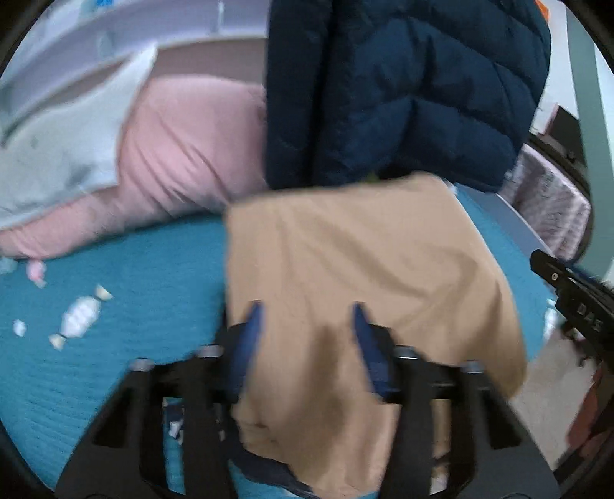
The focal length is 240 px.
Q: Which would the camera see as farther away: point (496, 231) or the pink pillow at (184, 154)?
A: Point (496, 231)
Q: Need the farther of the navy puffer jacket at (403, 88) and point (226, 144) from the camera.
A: Point (226, 144)
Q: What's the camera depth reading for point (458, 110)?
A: 30.0 cm
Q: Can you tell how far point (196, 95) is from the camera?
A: 37.4 cm
